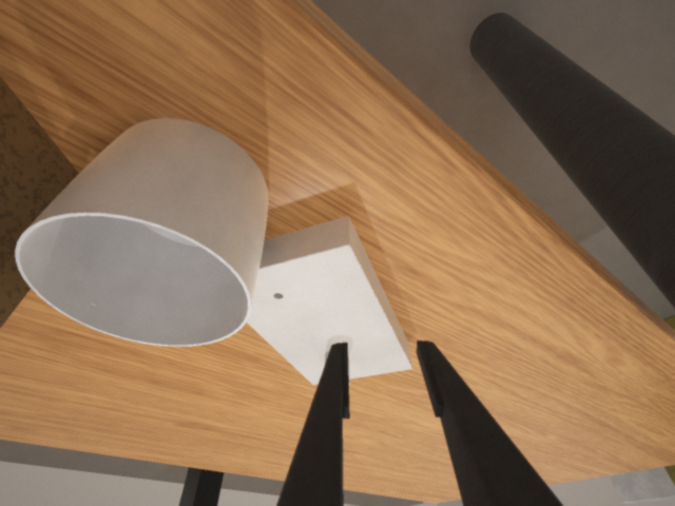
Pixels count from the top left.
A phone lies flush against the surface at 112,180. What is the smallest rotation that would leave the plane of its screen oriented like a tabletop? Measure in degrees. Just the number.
89
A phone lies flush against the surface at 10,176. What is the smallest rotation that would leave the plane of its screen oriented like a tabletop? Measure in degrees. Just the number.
90
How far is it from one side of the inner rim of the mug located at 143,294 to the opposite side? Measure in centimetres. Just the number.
9
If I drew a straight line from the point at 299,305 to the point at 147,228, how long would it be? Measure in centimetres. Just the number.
11
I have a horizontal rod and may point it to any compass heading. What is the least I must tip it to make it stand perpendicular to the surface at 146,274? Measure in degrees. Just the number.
2
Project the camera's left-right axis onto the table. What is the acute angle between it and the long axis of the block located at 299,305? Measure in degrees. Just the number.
69
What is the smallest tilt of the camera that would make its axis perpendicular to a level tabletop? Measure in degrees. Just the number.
47
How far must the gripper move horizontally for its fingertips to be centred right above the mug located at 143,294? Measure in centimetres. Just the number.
10
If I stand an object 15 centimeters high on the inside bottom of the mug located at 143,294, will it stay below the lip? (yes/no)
no
